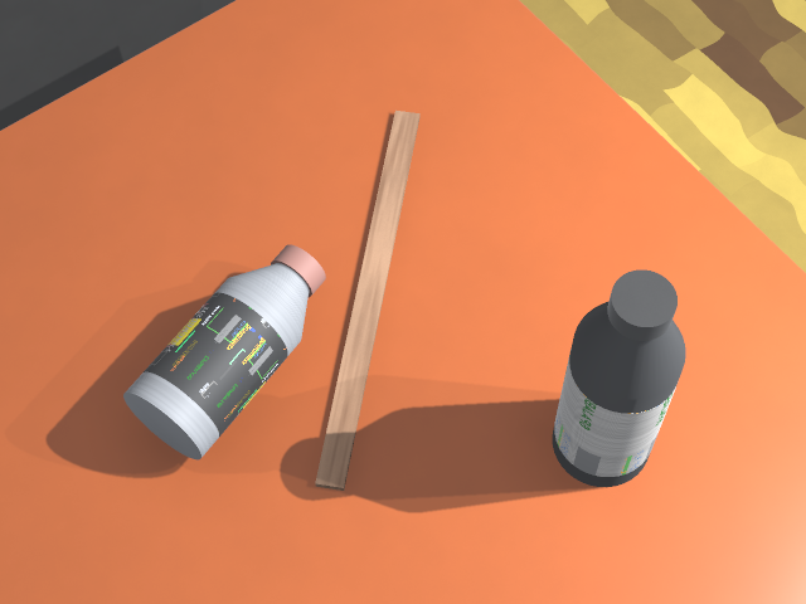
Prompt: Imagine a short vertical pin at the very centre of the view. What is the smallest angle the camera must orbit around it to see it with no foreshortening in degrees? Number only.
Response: 61

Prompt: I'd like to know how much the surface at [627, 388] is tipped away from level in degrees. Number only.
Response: 66

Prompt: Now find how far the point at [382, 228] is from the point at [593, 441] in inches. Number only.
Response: 8.0

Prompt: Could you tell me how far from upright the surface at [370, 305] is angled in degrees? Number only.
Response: 90

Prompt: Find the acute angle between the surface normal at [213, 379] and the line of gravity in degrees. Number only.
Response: 31

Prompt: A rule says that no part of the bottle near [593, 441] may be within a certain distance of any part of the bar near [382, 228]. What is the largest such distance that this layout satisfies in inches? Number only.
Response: 4.3

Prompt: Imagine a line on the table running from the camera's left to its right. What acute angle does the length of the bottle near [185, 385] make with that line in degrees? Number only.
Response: 54

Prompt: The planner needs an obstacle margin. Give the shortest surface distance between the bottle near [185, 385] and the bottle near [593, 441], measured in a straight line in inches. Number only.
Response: 5.8

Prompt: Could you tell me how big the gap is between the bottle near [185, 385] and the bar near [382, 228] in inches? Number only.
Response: 0.9

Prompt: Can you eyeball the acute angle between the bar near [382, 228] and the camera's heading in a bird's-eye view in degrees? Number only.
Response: 10

